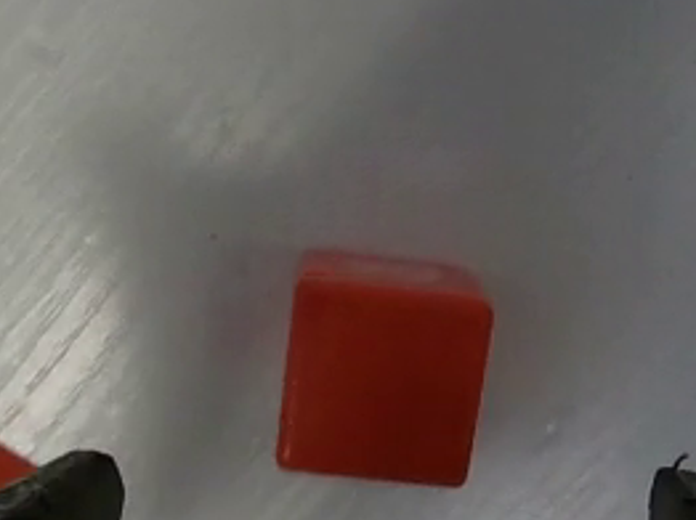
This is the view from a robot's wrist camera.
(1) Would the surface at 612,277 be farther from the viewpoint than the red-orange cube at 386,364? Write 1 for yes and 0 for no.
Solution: 1
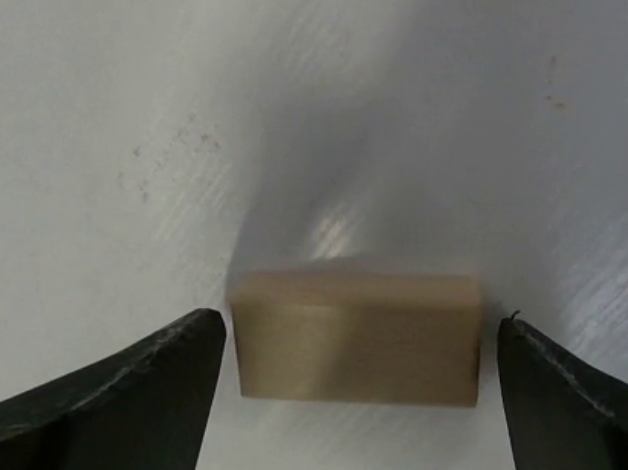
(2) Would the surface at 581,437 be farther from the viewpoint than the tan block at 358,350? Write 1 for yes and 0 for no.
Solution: 0
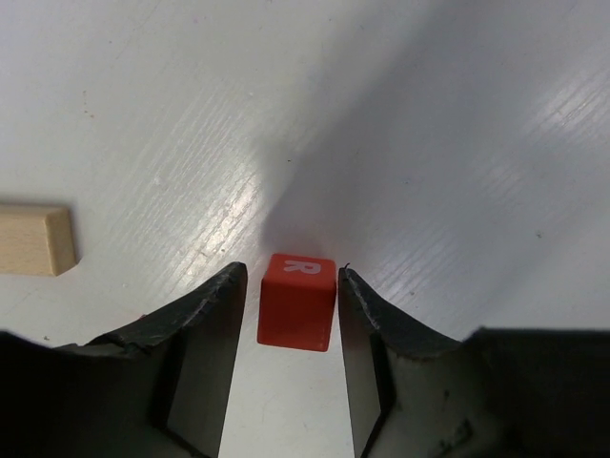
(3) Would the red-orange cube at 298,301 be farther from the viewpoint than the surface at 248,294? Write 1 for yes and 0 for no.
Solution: 0
